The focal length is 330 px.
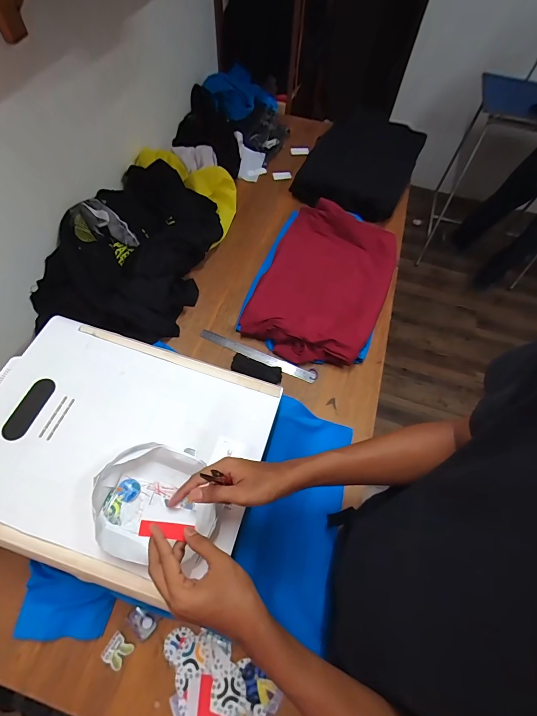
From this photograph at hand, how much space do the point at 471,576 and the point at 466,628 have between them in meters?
0.04

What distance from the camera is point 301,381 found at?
83.7cm

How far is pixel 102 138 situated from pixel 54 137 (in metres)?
0.13

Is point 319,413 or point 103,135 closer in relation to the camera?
point 319,413

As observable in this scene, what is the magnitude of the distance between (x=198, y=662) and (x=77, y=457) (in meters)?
0.41

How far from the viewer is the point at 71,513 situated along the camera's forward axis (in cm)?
49.4

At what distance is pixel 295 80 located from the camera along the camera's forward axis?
1.50 metres

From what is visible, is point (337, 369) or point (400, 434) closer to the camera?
point (400, 434)

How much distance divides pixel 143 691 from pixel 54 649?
172mm

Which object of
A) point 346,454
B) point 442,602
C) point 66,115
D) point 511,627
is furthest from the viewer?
point 66,115

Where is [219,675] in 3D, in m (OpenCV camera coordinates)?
(-0.084, 0.540, 0.514)

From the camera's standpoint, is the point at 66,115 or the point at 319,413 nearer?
the point at 319,413

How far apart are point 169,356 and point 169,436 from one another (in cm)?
16.5

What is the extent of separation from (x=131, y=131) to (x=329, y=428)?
41.00 inches

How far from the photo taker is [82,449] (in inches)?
21.55

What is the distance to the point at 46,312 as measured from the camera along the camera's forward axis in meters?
0.85

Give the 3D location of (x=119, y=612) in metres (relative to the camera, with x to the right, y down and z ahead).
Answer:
(-0.269, 0.458, 0.545)

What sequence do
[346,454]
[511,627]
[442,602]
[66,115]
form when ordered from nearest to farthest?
[511,627], [442,602], [346,454], [66,115]

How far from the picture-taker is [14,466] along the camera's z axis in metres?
0.52

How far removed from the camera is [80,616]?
0.52 metres

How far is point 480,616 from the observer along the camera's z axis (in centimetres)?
28.8

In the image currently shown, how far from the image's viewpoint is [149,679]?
0.50m

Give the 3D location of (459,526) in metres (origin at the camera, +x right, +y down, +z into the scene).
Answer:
(0.194, 0.174, 0.332)
